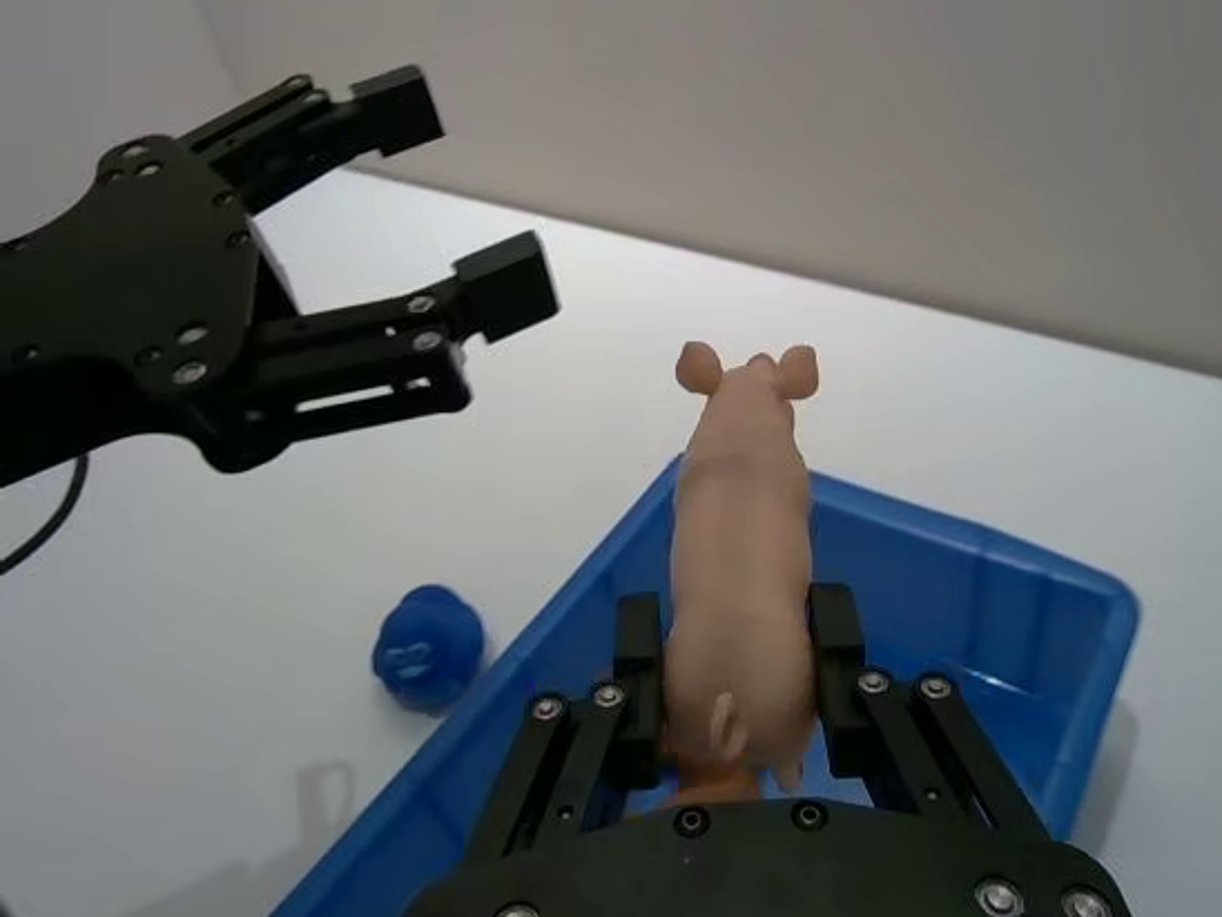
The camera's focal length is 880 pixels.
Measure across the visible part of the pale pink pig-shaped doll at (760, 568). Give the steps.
Physical span ≈ 2.7 cm
Opposite edges: (672, 568), (811, 569)
Span in the image = √((811 - 672)² + (569 - 568)²) = 139 px
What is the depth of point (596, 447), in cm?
48.8
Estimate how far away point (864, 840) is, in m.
0.111
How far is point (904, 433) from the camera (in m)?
0.465
